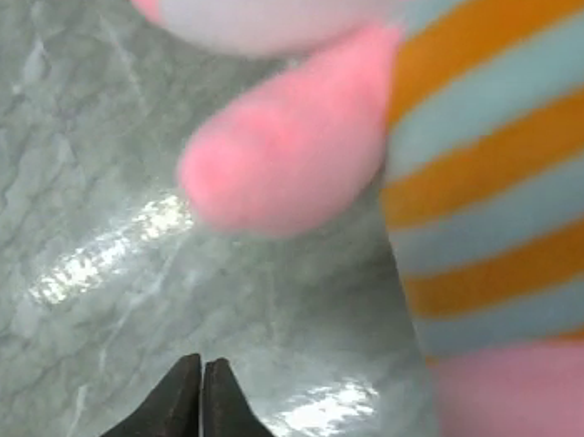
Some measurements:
Should the jaws be shifted right to match up with the striped shirt at (566, 182)?
[A] Yes [B] No
[A] Yes
What is the lateral distance, with direction, from the gripper tips to the pink toy at (554, 35)?
[A] right 5 centimeters [B] left 5 centimeters
[A] right 5 centimeters
distance from camera to the striped shirt at (566, 182)?
[A] 14 centimeters [B] 10 centimeters
[B] 10 centimeters
